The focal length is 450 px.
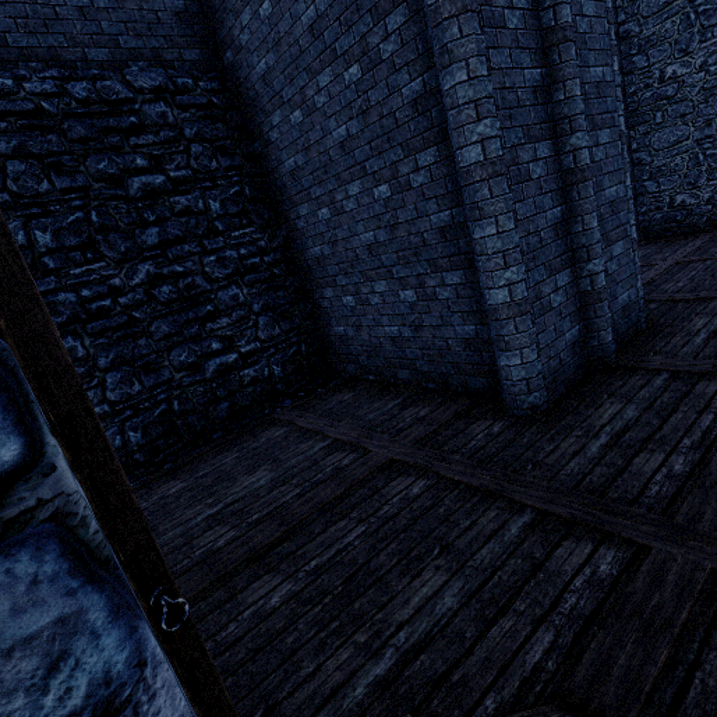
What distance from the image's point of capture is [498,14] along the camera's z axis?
4.45m

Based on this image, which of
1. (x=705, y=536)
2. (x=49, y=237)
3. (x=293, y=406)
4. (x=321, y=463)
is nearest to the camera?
(x=705, y=536)

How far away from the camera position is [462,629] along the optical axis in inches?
112

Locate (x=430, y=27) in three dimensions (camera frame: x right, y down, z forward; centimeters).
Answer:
(72, -331, 444)

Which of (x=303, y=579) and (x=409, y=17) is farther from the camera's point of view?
(x=409, y=17)

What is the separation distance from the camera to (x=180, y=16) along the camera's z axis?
7607mm

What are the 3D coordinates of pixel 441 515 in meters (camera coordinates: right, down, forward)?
(0.74, 1.40, 3.97)

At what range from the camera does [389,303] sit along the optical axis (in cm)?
697

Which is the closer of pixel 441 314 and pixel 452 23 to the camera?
pixel 452 23

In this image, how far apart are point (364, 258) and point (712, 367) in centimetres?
472

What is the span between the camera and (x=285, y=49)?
261 inches

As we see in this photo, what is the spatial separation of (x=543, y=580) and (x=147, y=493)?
5.20 m

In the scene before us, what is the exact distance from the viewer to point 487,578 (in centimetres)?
319

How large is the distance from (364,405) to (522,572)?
4110 mm

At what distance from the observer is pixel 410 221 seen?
19.7ft

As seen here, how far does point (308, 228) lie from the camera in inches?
311

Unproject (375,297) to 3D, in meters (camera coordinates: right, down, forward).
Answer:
(0.28, -0.98, 7.19)

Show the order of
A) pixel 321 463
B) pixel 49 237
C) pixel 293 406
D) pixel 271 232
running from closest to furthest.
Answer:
1. pixel 321 463
2. pixel 49 237
3. pixel 293 406
4. pixel 271 232

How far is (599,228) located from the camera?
18.1 feet

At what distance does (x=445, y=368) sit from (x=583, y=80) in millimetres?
4043

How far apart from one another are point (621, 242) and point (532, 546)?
16.1ft

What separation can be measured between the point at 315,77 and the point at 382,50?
140 cm

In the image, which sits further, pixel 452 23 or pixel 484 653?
pixel 452 23
